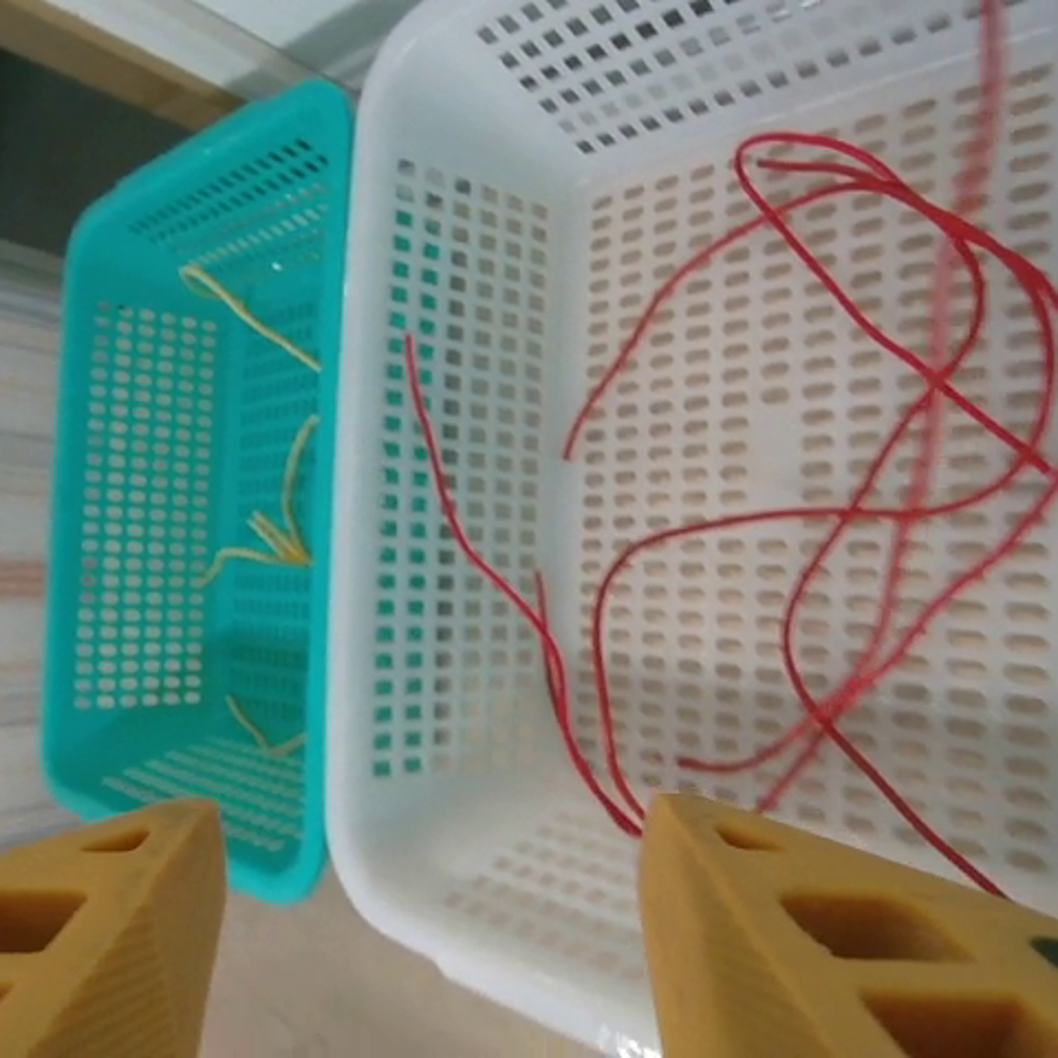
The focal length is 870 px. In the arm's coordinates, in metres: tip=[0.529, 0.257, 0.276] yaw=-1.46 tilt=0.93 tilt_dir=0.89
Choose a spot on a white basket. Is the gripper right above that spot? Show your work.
White basket: at (389, 728)
Where the gripper would land: (984, 711)
Error right in the image ≈ -0.187 m
Error up in the image ≈ -0.010 m
Image right, in the arm's axes = (cos(yaw), sin(yaw)) = (cos(-1.46), sin(-1.46)) = (0.111, -0.994)
Image up, in the arm's axes = (-sin(yaw), cos(yaw)) = (0.994, 0.111)
Move = error right * image right + error up * image up = -0.187 * (0.111, -0.994) + (-0.010) * (0.994, 0.111) = (-0.031, 0.185) m
Goal = tip + move = (0.529, 0.257) + (-0.031, 0.185) = (0.498, 0.442) m
Length of the move = sqrt((-0.031)^2 + 0.185^2) = 0.188 m
Lined up (within 0.02 m)? 0.188 >= 0.02, so no
